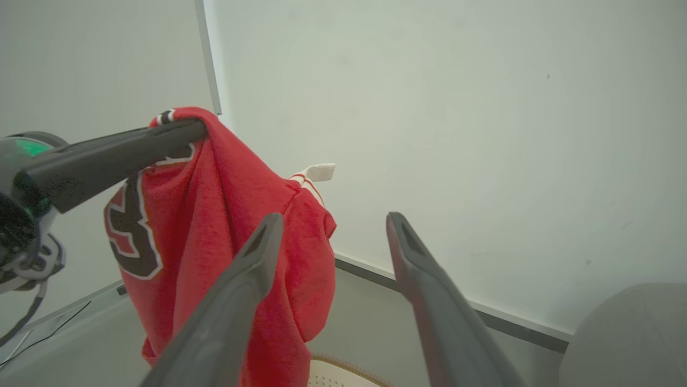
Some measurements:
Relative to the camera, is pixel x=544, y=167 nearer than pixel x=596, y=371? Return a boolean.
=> False
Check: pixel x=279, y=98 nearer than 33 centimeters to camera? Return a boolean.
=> False
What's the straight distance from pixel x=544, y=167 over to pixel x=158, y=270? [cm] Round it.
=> 60
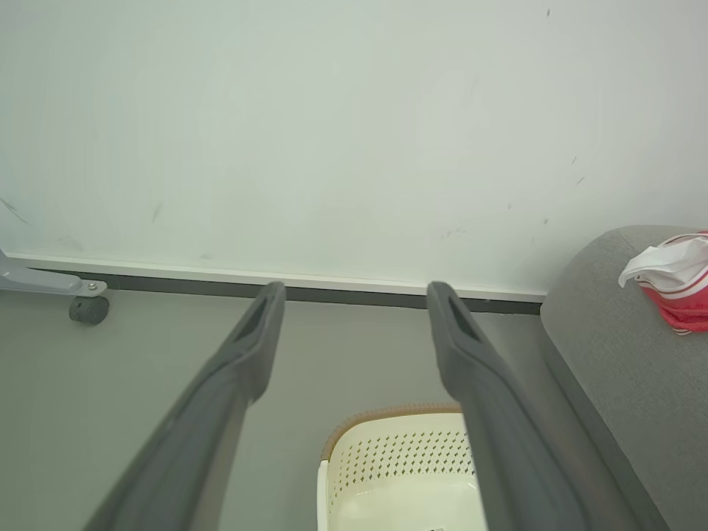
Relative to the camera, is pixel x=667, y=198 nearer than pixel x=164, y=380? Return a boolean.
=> False
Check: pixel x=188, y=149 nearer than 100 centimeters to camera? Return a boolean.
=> True
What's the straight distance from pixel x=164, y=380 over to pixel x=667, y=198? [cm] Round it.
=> 102
